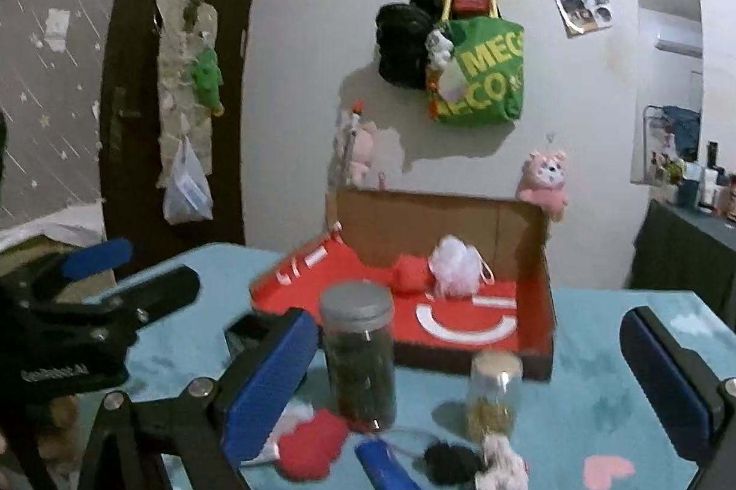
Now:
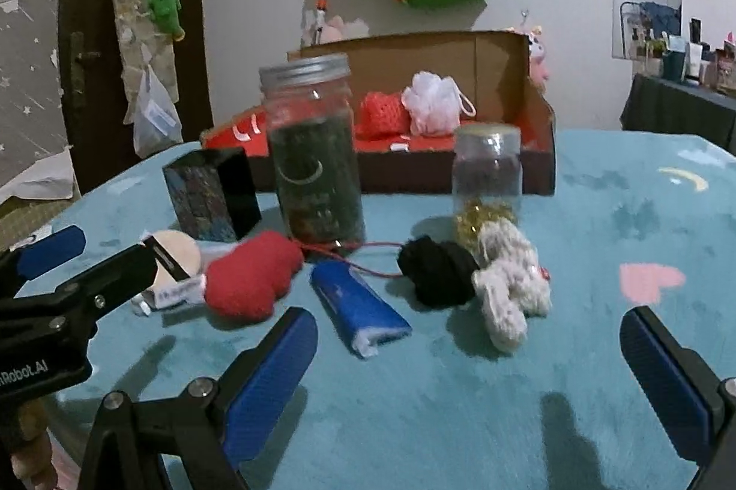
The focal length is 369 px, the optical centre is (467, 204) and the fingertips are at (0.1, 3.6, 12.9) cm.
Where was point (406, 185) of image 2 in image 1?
[428, 365]
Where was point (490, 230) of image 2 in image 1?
[491, 444]
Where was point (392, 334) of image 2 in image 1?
out of view
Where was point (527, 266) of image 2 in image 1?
[512, 473]
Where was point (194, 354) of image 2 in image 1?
out of view
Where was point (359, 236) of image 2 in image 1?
[392, 416]
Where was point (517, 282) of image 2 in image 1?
[504, 483]
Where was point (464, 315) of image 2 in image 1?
out of view
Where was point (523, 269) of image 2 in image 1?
[509, 475]
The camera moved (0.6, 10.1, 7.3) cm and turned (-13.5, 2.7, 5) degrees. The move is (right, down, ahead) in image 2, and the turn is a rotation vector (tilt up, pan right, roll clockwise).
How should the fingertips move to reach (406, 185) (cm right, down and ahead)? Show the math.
In image 1: (428, 365)
Lens distortion: too large to triangulate
Depth by eye ≈ 31.7 cm
Right of the camera = (x − centre x) × depth ÷ focal length = (406 − 467) × 31.7 ÷ 369 = -5.2 cm
Down from the camera = (y − centre y) × depth ÷ focal length = (185 − 204) × 31.7 ÷ 369 = -1.6 cm
From the fingertips = (right, down, depth) − fingertips = (-5.2, -1.6, 31.7) − (0.1, 3.6, 12.9) = (-5.3, -5.2, 18.8) cm
Between the fingers? no
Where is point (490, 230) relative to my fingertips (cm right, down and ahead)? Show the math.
In image 1: (491, 444)
Lens distortion: too large to triangulate
Depth by eye ≈ 18.5 cm
Right of the camera = (x − centre x) × depth ÷ focal length = (490 − 467) × 18.5 ÷ 369 = 1.2 cm
Down from the camera = (y − centre y) × depth ÷ focal length = (230 − 204) × 18.5 ÷ 369 = 1.3 cm
From the fingertips = (right, down, depth) − fingertips = (1.2, 1.3, 18.5) − (0.1, 3.6, 12.9) = (1.1, -2.3, 5.6) cm
Between the fingers? no
